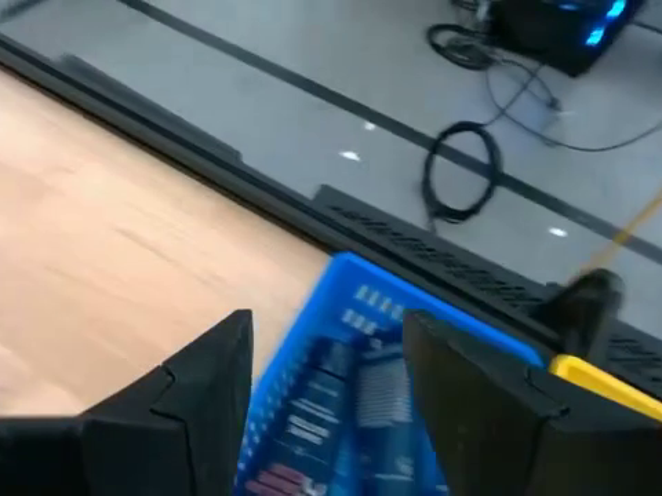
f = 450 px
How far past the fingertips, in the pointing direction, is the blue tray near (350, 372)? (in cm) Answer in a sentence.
Measured along the approach axis, the fingertips are short of the blue tray near (350, 372) by 10.5 cm.

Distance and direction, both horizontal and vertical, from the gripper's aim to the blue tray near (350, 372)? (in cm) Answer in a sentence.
Aligning the claw with the blue tray near (350, 372) in the gripper frame takes 2.5 cm right and 9.0 cm down.

